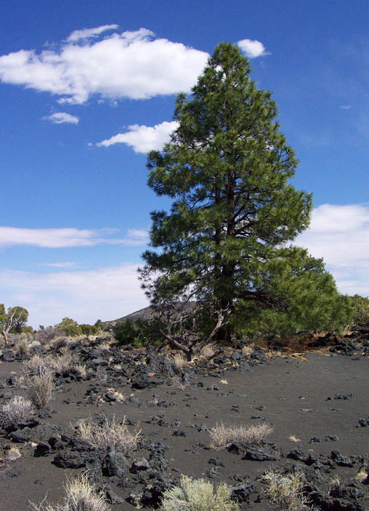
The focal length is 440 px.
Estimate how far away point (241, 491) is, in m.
4.371
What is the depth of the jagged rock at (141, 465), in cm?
505.1
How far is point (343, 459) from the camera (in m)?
5.238
